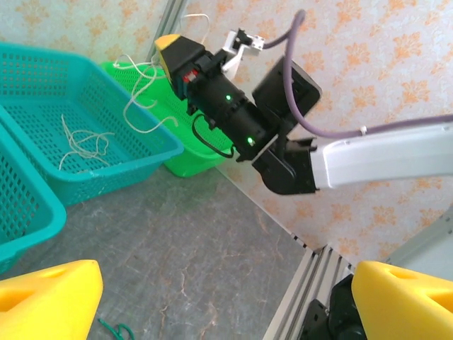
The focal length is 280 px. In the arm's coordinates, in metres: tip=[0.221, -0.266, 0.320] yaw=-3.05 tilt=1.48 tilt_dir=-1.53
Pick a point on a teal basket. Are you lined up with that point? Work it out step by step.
Teal basket: pixel (32, 212)
Where the gripper would land if it went straight down: below the picture
Offset right in the picture ≈ -0.135 m
Offset up in the picture ≈ 0.185 m
Picture right, in the arm's axes = (cos(yaw), sin(yaw)) = (cos(-3.05), sin(-3.05)) = (-0.996, -0.091)
Picture up, in the arm's axes = (-sin(yaw), cos(yaw)) = (0.091, -0.996)
Move = offset right × picture right + offset up × picture up = -0.135 × (-0.996, -0.091) + 0.185 × (0.091, -0.996) = (0.151, -0.172) m
Goal = tip + move = (0.221, -0.266) + (0.151, -0.172) = (0.372, -0.438) m
Length of the move = √(0.151² + (-0.172)²) = 0.229 m
Lined up (within 0.02 m)? 0.229 ≥ 0.02, so no
